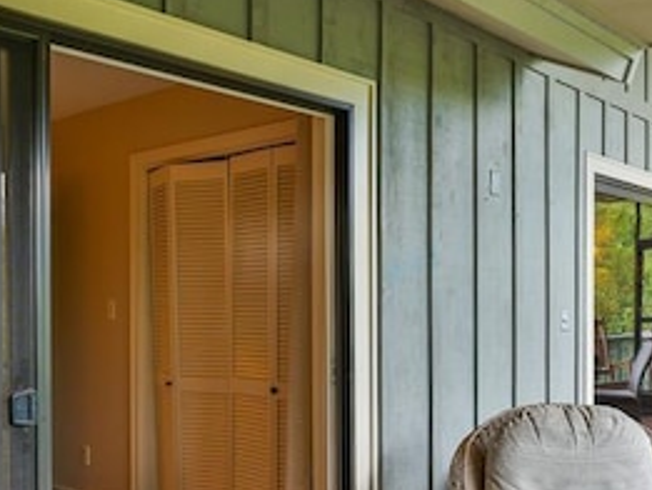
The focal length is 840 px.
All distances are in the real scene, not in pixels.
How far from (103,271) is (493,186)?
247 centimetres

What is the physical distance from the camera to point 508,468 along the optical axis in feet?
8.58

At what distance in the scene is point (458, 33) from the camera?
364 centimetres

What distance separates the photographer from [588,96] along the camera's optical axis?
14.5 ft

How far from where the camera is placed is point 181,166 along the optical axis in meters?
4.68

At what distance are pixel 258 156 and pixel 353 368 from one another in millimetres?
1444

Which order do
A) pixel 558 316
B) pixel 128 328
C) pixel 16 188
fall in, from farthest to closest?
pixel 128 328 → pixel 558 316 → pixel 16 188

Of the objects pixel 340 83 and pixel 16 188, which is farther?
pixel 340 83

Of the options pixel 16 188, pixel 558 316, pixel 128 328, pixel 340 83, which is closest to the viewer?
pixel 16 188

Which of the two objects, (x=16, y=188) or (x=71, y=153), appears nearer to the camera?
(x=16, y=188)

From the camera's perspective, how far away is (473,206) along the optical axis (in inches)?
144

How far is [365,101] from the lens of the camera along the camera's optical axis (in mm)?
3214

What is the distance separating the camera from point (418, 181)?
3390mm

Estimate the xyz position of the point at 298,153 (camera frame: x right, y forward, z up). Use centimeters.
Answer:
(-9, 341, 35)

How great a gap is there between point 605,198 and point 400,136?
1.93 m

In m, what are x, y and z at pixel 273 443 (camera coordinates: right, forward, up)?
(-0.24, 4.08, -0.95)

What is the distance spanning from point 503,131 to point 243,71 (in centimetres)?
147

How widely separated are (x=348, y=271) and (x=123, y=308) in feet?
7.35

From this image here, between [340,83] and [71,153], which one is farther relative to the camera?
[71,153]

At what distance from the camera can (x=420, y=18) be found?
11.4 ft

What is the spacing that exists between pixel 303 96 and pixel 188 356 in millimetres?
2074

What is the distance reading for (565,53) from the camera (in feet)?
12.0

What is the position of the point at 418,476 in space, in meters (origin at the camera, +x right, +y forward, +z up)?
(0.37, 3.34, -0.93)
